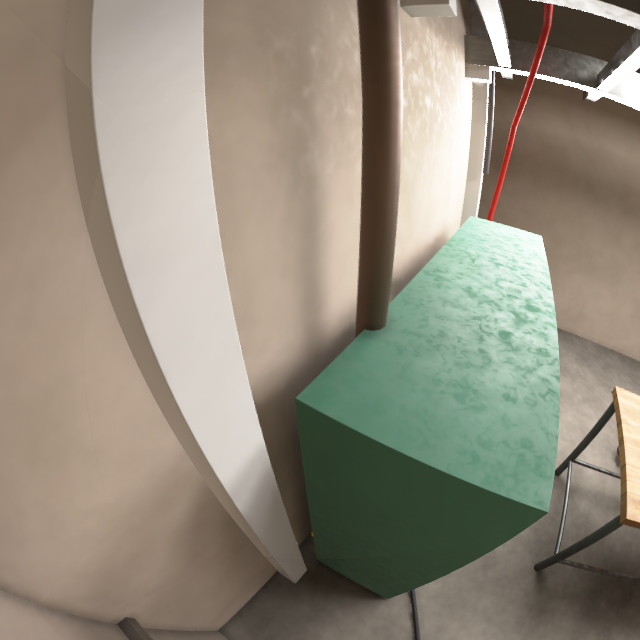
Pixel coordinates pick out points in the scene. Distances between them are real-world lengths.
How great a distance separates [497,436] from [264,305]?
0.456 m

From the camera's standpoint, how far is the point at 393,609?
980 millimetres

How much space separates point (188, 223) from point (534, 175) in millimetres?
3409

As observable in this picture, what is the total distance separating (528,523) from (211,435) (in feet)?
1.557

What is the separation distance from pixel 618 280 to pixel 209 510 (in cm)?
392.8

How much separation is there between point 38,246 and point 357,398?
1.601 ft

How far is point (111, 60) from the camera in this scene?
120mm

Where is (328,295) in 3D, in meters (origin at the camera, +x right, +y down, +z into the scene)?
(0.020, -0.058, 0.721)

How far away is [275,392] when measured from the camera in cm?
66.2

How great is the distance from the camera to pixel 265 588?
109.7 centimetres

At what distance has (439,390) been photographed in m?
0.492

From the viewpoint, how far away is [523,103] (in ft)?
3.694

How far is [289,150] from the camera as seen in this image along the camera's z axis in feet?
1.495

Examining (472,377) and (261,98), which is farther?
(472,377)

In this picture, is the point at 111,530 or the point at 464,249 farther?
the point at 464,249

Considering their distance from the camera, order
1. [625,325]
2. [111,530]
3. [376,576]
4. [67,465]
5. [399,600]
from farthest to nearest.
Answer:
[625,325] > [399,600] > [376,576] > [111,530] > [67,465]

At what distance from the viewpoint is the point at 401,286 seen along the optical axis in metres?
1.182

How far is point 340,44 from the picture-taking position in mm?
436

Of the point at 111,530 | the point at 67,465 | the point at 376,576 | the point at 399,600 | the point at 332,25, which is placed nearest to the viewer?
the point at 67,465

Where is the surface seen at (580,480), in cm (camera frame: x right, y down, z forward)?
(183.1, 112.8, 136.6)

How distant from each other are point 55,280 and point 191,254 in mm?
166

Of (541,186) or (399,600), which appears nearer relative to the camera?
(399,600)

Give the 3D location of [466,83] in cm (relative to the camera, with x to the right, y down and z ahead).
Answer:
(87.0, -140.5, 127.5)
